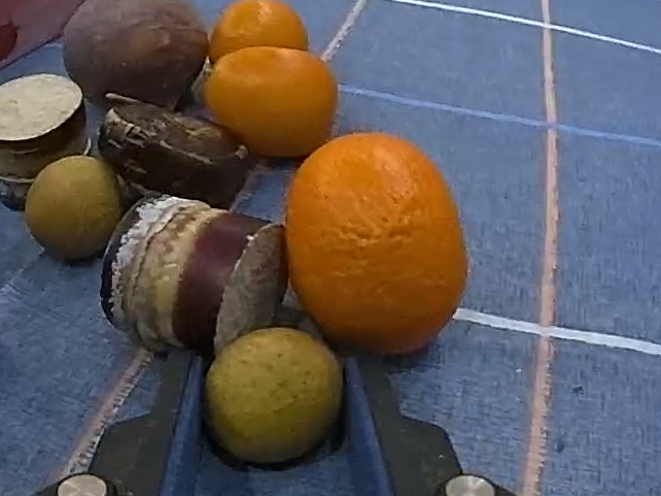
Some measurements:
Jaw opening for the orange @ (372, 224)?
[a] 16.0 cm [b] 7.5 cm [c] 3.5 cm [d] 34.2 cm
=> c
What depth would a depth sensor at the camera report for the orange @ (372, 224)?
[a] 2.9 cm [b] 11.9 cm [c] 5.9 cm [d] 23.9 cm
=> b
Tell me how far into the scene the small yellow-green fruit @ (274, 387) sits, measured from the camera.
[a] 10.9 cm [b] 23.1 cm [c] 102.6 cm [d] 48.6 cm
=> a
